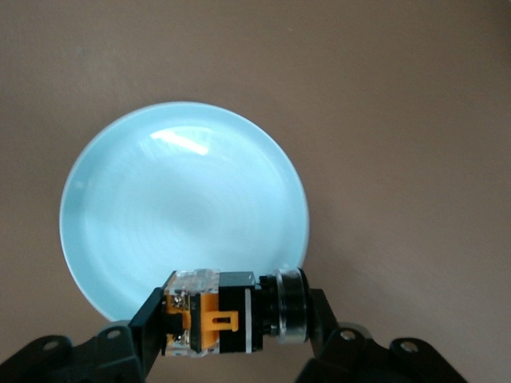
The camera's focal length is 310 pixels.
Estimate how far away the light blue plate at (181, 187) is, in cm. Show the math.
True span ≈ 17.8 cm
Edge pixels: (61, 236), (291, 165)
Span in the image = √((291 - 61)² + (236 - 165)²) = 241 px
Depth = focal length · true span / span in the image = 310 · 17.8 / 241 = 22.9 cm
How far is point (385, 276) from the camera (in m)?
0.273
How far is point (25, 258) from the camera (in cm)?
23.8
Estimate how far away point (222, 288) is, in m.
0.136
